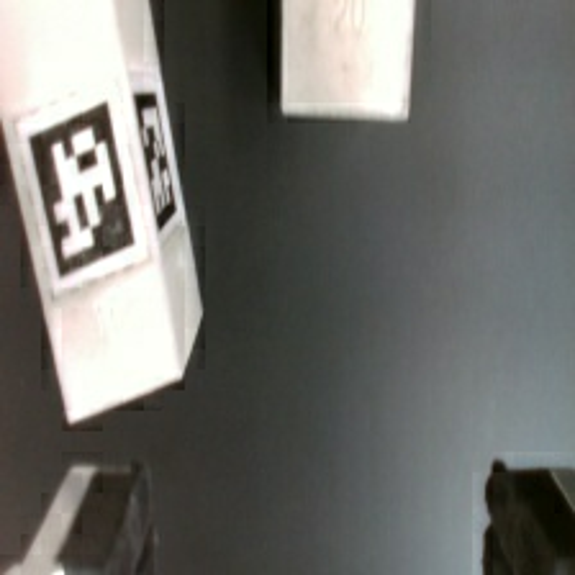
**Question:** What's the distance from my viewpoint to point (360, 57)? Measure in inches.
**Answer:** 3.7

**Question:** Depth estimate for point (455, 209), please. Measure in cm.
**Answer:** 13.3

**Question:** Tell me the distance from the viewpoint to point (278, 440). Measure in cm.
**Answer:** 14.1

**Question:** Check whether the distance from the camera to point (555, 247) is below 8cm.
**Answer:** Nope.

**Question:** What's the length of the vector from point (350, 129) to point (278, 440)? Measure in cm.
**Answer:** 6.4

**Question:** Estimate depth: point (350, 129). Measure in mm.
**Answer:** 128

